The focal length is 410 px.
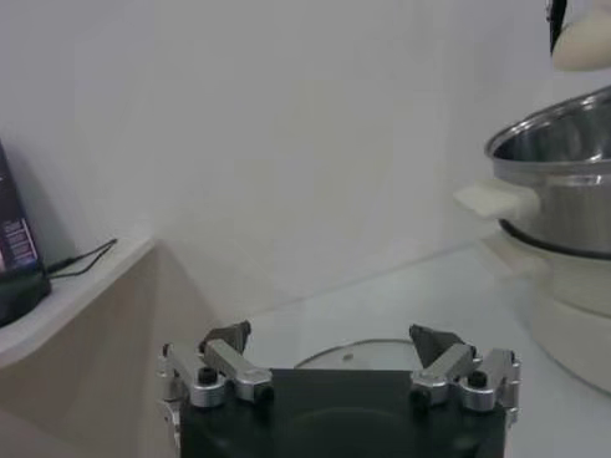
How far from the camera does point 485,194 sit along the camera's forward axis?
34.8 cm

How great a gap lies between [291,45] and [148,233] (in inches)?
15.88

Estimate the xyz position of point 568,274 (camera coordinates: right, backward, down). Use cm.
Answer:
(20.9, -31.8, 3.6)

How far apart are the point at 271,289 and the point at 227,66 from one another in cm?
38.5

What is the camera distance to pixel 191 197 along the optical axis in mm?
711

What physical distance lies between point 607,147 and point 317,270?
1.506 feet

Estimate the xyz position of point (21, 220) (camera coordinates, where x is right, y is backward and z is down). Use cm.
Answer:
(-47.2, -68.7, -1.3)

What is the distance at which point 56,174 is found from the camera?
2.350 ft

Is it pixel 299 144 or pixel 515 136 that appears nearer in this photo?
pixel 515 136

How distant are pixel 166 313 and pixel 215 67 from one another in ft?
1.49

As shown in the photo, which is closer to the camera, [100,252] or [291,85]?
[291,85]

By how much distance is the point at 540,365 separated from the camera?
0.41 metres

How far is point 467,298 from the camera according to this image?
56.3 cm

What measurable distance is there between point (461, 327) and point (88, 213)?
64.1 cm

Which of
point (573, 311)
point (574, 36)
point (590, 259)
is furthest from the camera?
point (574, 36)

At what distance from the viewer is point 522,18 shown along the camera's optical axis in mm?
576

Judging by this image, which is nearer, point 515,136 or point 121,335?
point 515,136

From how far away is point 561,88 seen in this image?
60.0 centimetres

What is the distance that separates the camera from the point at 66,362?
836 millimetres

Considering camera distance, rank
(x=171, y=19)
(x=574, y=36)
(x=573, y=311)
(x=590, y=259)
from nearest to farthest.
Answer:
(x=590, y=259) < (x=573, y=311) < (x=574, y=36) < (x=171, y=19)

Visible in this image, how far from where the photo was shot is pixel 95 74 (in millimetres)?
659

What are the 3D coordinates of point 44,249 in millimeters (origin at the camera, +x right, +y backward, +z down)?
(-482, -761, 38)

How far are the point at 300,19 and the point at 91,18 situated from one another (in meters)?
0.32
